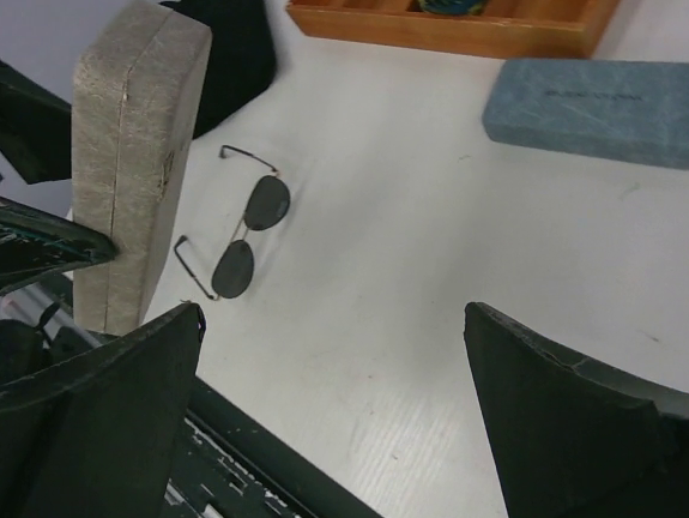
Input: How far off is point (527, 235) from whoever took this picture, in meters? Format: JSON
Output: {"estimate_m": 0.379}
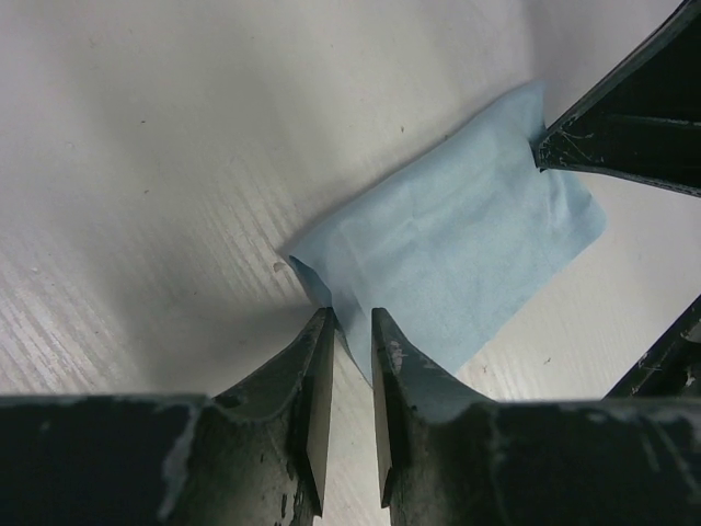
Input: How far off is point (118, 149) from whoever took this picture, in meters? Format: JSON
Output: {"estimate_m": 0.121}
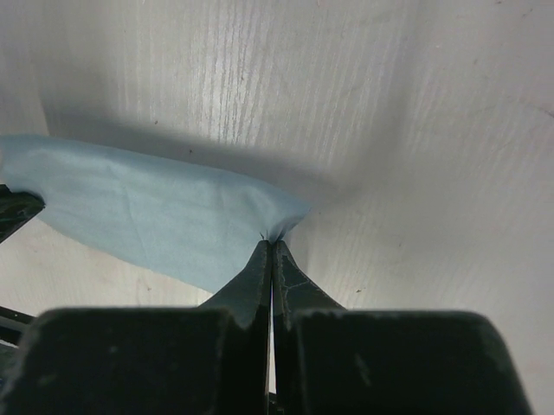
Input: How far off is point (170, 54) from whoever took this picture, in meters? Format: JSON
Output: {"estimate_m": 0.139}
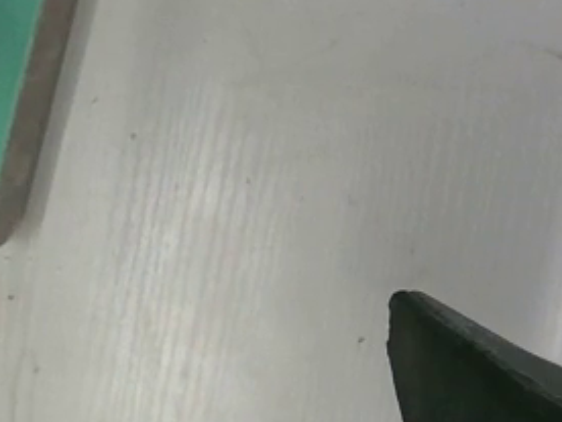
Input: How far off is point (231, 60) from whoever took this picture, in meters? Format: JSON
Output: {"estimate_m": 0.278}
